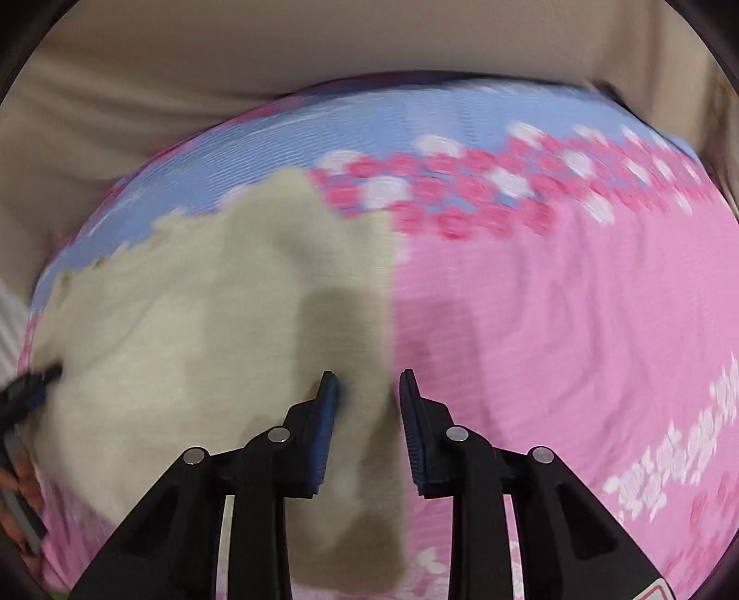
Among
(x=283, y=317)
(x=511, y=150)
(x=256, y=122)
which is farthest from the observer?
(x=256, y=122)

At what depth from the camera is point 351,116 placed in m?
0.266

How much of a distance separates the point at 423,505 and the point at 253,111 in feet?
1.642

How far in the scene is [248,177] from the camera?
0.815ft

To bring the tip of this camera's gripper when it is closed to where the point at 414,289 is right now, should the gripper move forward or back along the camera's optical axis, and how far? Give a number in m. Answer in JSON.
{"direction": "forward", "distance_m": 0.032}

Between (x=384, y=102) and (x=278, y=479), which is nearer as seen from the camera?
(x=278, y=479)

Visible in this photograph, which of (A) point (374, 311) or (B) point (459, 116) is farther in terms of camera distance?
(B) point (459, 116)

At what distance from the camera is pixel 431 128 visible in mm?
238

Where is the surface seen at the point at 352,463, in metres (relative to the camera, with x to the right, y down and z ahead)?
(-0.010, 0.074, 0.122)

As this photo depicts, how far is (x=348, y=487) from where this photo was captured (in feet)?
0.384

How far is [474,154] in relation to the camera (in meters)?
0.216

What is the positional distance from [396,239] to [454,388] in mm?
101

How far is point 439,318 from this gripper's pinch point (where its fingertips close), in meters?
0.052

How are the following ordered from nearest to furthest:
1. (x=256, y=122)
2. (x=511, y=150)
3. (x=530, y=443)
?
(x=530, y=443) < (x=511, y=150) < (x=256, y=122)

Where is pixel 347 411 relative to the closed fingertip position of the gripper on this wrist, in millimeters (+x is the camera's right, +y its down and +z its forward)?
(-13, 13, 4)

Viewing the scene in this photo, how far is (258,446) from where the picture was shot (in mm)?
69

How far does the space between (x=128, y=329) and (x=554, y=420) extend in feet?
0.986

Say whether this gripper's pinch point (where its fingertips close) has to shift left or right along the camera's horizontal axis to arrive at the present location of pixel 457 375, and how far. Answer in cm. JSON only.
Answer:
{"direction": "right", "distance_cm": 4.2}

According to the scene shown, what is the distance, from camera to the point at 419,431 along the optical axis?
0.084 meters

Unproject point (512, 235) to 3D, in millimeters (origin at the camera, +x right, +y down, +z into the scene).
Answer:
(99, -53, 177)

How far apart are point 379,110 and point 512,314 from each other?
0.266 metres

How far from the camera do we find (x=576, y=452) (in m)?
0.105

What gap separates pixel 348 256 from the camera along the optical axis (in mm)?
169

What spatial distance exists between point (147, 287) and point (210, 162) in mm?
201

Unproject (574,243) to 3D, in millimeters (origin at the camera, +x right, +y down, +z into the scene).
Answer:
(150, -50, 168)

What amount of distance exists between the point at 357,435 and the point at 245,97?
453 mm
